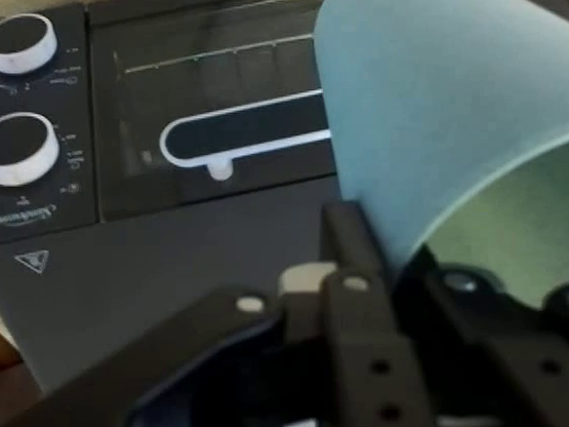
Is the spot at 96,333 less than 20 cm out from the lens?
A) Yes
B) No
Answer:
B
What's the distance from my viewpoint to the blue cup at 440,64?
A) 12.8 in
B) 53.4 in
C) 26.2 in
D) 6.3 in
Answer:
D
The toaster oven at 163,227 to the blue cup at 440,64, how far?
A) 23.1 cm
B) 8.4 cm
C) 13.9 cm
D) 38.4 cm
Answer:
A
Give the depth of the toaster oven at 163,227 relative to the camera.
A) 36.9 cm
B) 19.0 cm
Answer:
A
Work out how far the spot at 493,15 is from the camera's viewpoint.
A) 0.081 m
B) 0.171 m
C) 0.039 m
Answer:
B
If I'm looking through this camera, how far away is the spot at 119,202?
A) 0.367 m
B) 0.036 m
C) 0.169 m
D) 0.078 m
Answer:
A
